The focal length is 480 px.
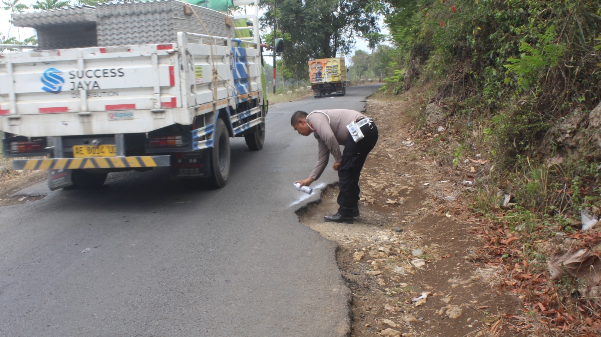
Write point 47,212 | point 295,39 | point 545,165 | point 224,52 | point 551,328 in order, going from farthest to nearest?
point 295,39, point 224,52, point 47,212, point 545,165, point 551,328

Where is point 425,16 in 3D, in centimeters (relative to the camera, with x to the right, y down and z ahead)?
(343, -419, 1329)

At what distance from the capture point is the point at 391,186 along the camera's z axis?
7133 millimetres

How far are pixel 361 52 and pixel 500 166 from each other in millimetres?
68727

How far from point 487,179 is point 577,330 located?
2.95 m

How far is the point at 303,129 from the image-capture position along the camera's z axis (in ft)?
17.3

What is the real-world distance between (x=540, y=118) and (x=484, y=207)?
1.23m

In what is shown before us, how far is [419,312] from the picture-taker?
362 centimetres

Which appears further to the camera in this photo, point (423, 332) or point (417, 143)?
point (417, 143)

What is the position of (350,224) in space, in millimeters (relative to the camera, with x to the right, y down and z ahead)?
(570, 634, 5484)

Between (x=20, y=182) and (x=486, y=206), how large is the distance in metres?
7.13

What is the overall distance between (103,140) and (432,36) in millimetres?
7969

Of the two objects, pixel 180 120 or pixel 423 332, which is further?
pixel 180 120

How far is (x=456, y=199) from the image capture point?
227 inches

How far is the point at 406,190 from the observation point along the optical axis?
6883mm

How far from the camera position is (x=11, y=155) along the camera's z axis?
5980 millimetres

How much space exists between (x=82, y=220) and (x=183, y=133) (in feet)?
5.01

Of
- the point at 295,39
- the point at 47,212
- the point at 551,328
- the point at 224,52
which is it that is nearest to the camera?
the point at 551,328

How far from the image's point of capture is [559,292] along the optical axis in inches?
127

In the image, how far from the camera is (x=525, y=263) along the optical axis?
3768mm

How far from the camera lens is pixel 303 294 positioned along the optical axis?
3721mm

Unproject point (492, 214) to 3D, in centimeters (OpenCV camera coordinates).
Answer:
(196, 47, 493)

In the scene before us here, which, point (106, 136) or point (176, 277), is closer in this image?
point (176, 277)
